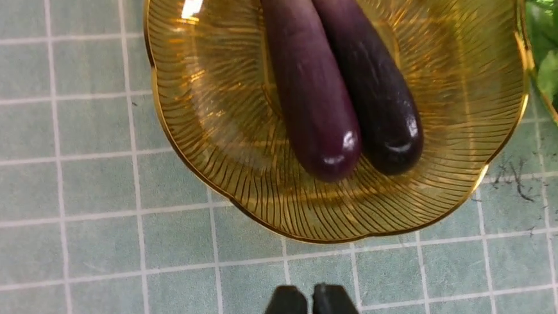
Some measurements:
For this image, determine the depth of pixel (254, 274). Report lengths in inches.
15.0 in
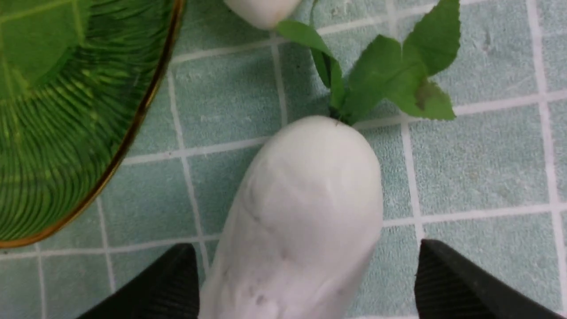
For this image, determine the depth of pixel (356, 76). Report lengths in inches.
6.1 in
